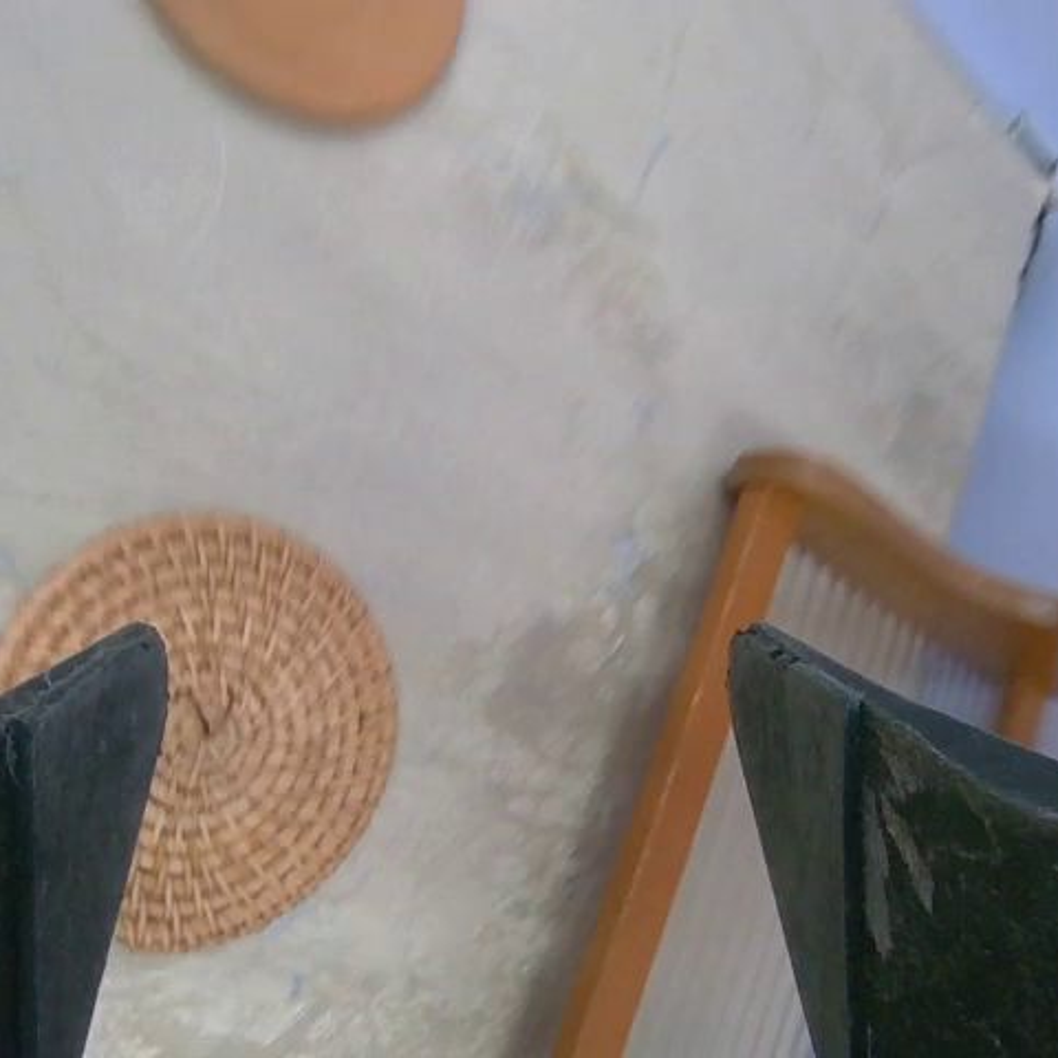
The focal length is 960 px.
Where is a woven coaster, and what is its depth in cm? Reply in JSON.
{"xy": [278, 715], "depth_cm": 23.4}
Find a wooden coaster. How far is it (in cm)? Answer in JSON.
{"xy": [338, 60], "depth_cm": 23.7}
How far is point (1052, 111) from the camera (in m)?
0.429
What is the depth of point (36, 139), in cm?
20.5
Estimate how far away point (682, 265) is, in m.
0.306
